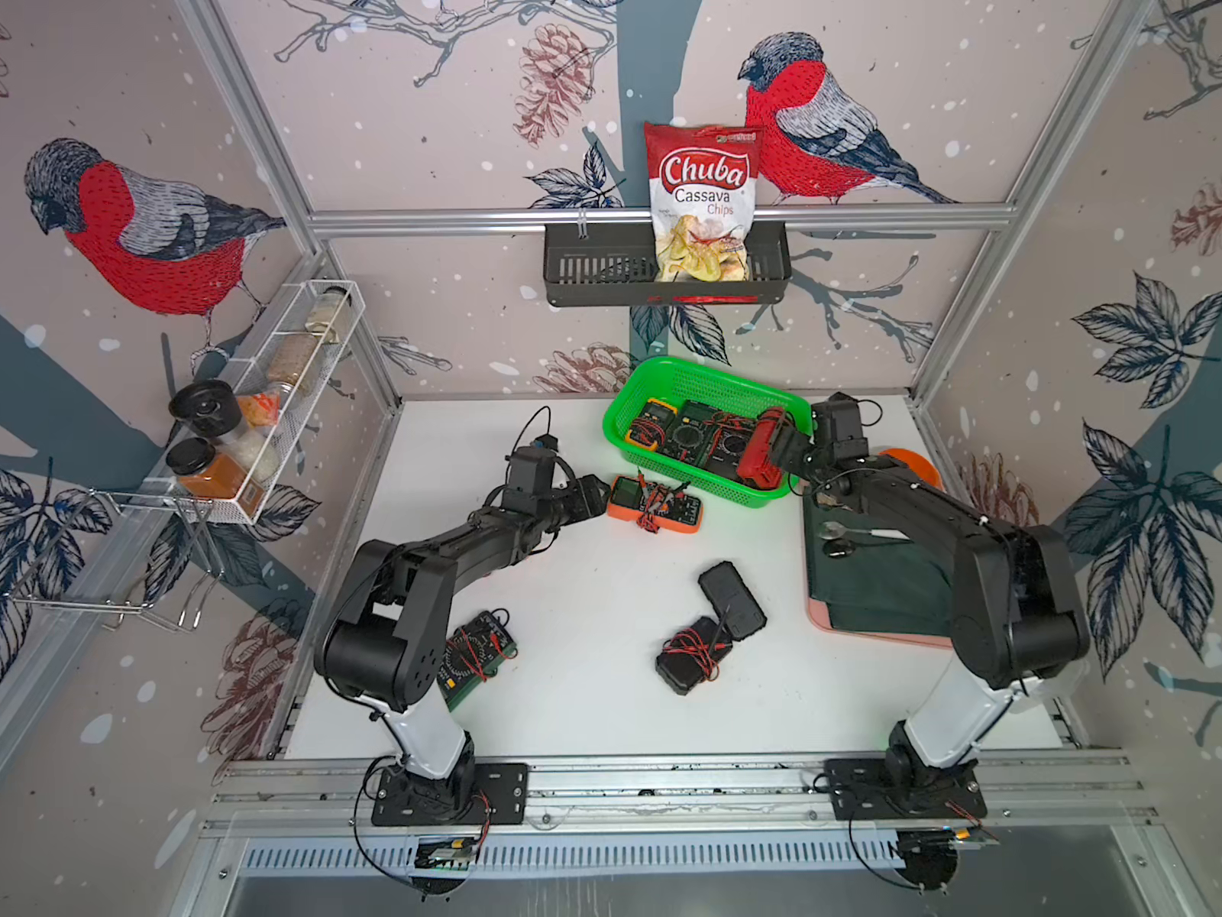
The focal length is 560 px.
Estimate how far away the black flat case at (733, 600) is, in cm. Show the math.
Actual size ≈ 11.4 cm
Opposite edges: (714, 568), (752, 632)
Size in pixels = √((752 - 714)² + (632 - 568)²) = 74 px
Depth = focal length × actual size / size in pixels = 560 × 11.4 / 74 = 86.3 cm
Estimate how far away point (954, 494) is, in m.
1.10
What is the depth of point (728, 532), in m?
1.02
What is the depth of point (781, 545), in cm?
98.7
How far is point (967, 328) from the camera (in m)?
1.10
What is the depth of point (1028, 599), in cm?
51.6
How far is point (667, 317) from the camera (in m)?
1.16
